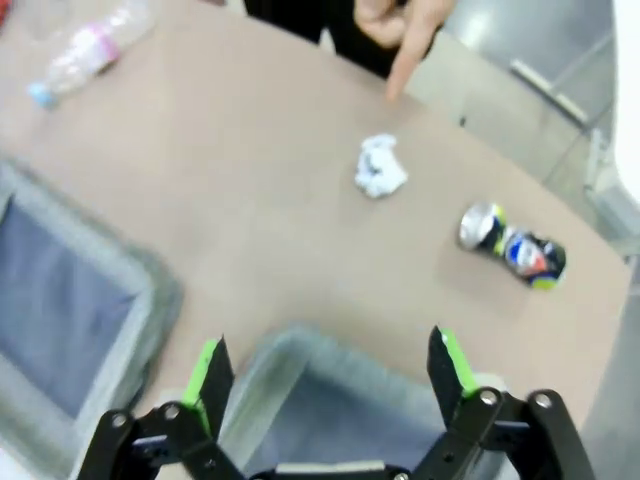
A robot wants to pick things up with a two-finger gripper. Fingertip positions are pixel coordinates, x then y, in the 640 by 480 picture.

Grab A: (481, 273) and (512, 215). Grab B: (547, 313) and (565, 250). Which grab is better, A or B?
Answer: A

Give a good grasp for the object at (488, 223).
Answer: [[499, 275], [517, 225]]

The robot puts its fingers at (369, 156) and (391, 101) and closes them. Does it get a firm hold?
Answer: No

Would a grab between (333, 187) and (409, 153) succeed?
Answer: Yes

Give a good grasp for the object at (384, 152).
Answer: [[359, 138], [390, 206]]

